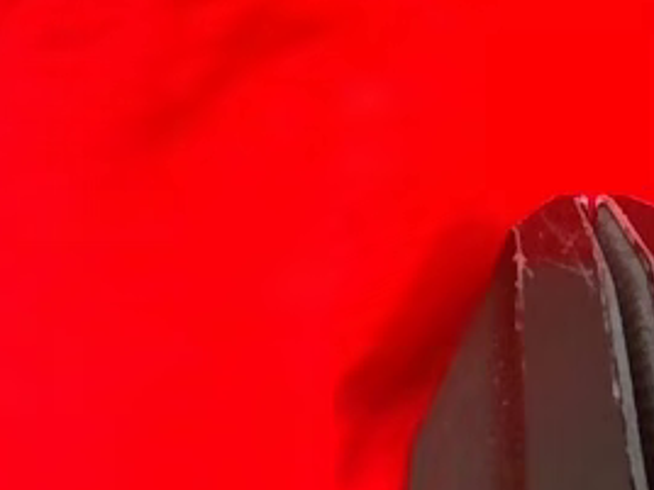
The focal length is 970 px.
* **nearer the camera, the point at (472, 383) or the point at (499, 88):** The point at (472, 383).
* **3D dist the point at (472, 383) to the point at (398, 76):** 4.0 cm.
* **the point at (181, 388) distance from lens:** 9.3 cm.
